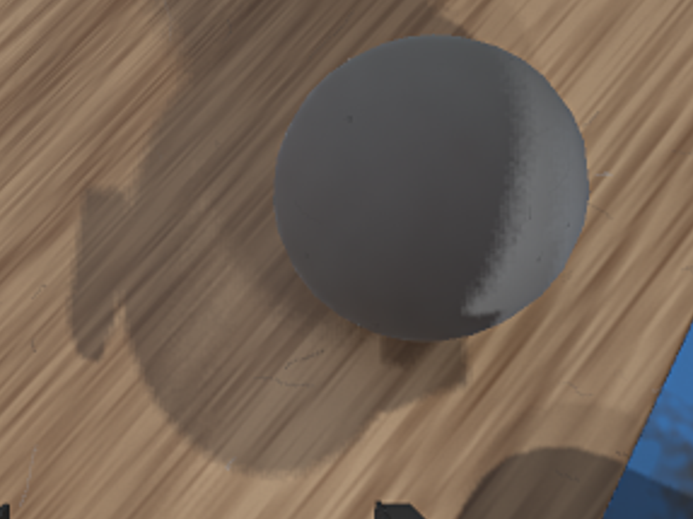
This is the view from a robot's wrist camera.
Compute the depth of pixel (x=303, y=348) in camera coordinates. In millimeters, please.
The camera is 179 mm from pixel (x=303, y=348).
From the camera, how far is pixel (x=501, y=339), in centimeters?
It's about 17.5 cm away.
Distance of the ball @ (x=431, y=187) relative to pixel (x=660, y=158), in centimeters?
Approximately 9.5 cm.
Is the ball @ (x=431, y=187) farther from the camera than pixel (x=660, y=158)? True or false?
false
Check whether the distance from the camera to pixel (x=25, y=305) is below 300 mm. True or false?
true
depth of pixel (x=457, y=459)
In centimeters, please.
The depth is 16.3 cm.
